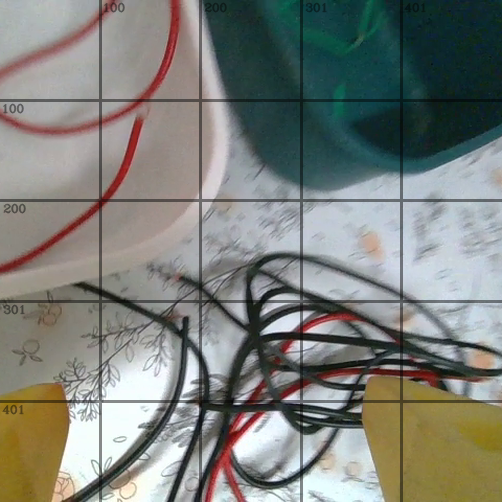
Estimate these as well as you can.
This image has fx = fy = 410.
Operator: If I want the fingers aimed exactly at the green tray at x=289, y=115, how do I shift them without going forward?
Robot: The move is 1.3 inches to the right and 1.9 inches up.
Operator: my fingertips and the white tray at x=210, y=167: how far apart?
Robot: roughly 2.8 inches
